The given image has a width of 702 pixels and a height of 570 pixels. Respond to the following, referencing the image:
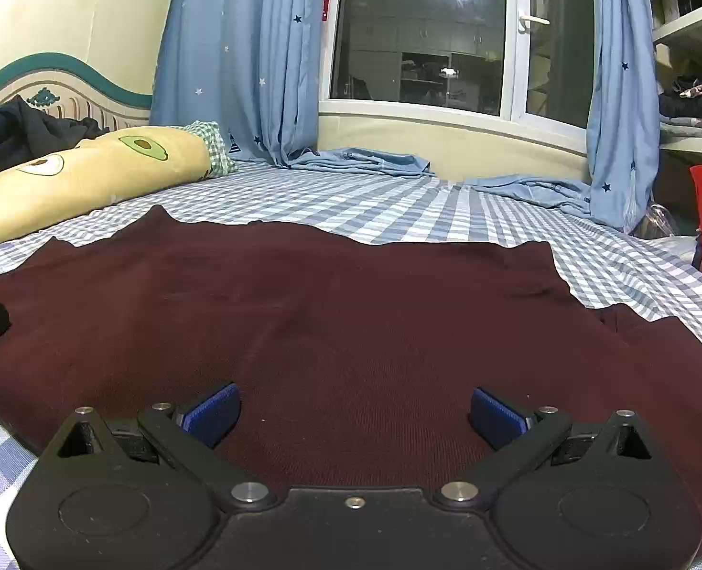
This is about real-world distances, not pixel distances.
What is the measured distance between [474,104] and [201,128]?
1080 mm

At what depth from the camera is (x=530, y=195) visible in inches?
42.55

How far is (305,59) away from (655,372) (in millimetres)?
1458

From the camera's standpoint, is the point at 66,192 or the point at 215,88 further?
the point at 215,88

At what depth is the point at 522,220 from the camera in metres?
0.727

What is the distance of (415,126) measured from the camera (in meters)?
1.339

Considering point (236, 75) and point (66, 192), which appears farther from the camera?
point (236, 75)

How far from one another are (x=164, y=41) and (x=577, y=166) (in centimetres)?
199.9

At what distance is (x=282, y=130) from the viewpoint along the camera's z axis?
129.3cm

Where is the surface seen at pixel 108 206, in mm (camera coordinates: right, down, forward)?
(-534, -180, 645)

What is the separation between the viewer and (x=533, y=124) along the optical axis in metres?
1.226

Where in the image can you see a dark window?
(418, 45)

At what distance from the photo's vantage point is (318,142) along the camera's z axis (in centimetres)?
145.5

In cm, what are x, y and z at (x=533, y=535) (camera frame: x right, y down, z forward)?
(2.7, 3.7, 3.9)

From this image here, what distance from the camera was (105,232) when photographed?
1.531ft

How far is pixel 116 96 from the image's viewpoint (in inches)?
48.42

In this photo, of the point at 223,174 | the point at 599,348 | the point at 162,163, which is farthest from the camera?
the point at 223,174

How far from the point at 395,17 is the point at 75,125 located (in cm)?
136.1
